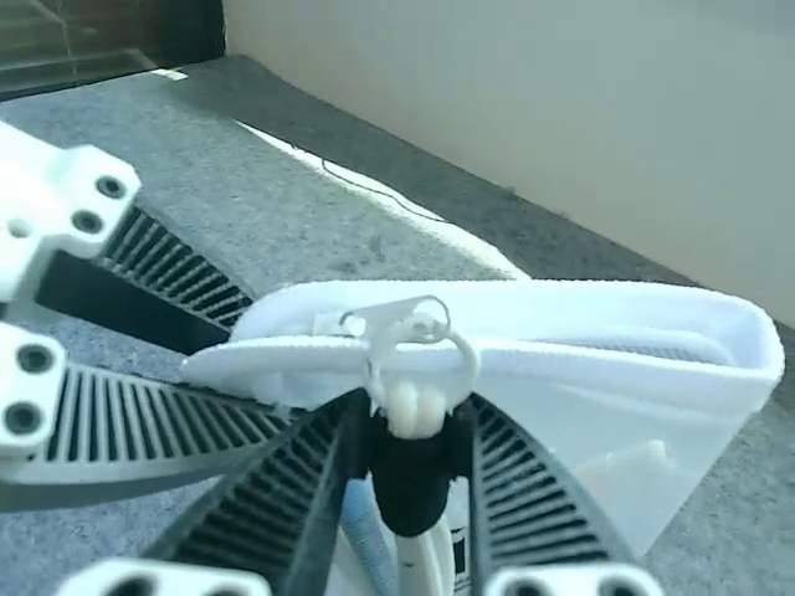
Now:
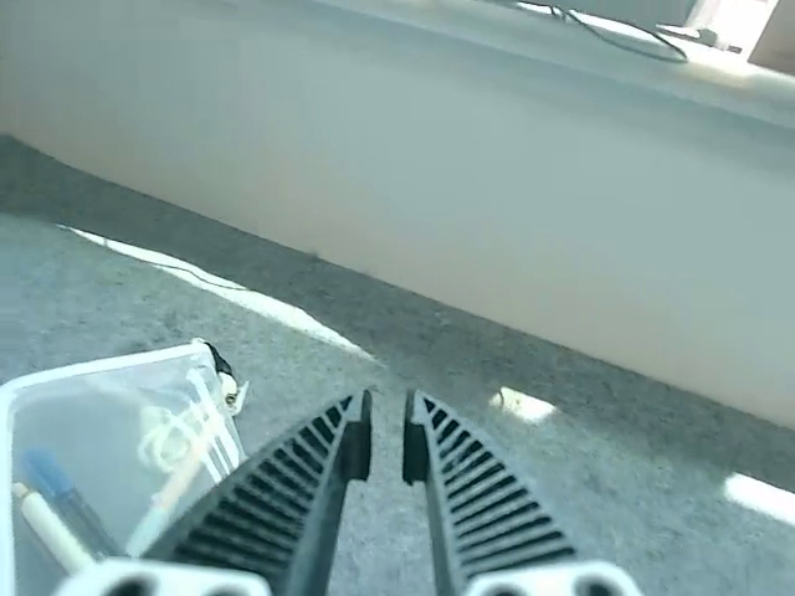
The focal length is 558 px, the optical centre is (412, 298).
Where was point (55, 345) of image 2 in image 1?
[281, 256]
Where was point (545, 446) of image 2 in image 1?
[746, 431]
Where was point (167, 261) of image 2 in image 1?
[374, 186]
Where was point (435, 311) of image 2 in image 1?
[634, 264]
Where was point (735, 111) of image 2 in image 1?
out of view
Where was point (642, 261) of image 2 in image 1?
out of view
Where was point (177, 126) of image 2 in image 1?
[394, 50]
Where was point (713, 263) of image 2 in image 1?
out of view
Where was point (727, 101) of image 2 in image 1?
out of view
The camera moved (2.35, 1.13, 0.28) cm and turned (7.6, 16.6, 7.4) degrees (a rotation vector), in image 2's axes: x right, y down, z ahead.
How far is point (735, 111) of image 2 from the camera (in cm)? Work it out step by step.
Match in image 1: out of view, so can't triangulate
Depth by eye ≈ 36.0 cm
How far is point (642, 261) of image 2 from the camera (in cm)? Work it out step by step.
Match in image 1: out of view, so can't triangulate
Depth by eye ≈ 45.3 cm
